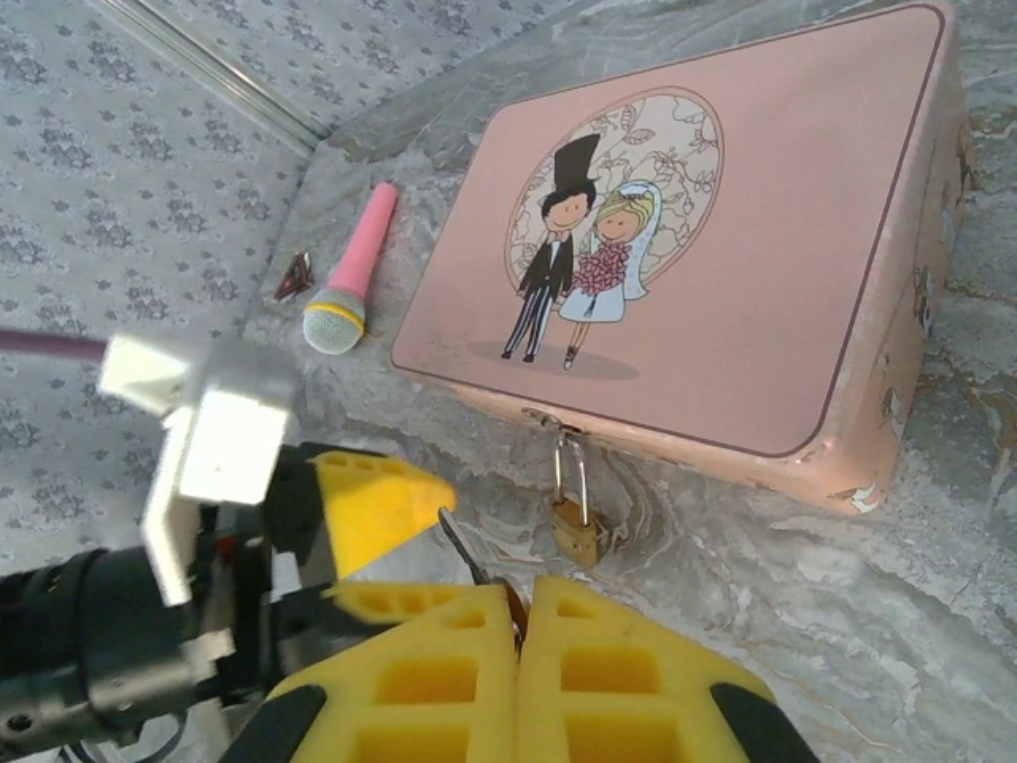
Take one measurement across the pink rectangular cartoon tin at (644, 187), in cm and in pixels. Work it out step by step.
Real size: about 25.0 cm
Endpoints: (481, 141), (946, 273)
Apparent size = sqrt((946 - 481)^2 + (273 - 141)^2) = 483 px
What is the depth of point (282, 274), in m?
0.723
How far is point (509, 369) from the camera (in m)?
0.289
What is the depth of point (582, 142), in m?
0.313
